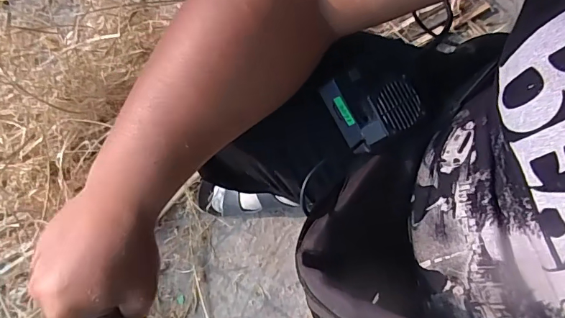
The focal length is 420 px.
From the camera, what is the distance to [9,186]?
696mm

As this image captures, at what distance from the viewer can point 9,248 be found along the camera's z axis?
2.434 feet

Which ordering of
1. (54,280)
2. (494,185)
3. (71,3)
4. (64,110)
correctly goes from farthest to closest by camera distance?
(71,3) → (64,110) → (54,280) → (494,185)

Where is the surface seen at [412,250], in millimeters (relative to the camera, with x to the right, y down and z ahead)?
(110, 77, 358)

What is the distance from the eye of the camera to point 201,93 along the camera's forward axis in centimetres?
28.2

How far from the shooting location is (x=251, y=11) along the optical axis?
0.265 m

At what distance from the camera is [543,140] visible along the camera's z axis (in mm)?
230

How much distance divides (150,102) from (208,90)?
3.9cm

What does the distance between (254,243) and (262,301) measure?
100mm

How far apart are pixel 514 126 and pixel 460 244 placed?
95 millimetres

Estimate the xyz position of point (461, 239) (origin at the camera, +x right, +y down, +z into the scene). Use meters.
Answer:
(0.125, 0.056, 0.297)

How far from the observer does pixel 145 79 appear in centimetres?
29.2

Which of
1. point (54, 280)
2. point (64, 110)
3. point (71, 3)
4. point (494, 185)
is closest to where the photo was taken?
point (494, 185)

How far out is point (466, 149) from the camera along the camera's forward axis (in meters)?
0.313

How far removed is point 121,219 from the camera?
0.980 feet

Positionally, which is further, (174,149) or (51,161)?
(51,161)

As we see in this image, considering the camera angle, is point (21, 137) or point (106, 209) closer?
point (106, 209)

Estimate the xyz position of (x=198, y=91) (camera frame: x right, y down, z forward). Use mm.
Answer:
(-56, -44, 281)

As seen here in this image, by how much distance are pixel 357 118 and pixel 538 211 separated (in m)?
0.143

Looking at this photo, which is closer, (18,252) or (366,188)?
(366,188)

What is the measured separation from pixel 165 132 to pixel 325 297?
0.509 feet

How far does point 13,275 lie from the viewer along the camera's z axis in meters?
0.721

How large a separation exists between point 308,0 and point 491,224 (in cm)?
18.8
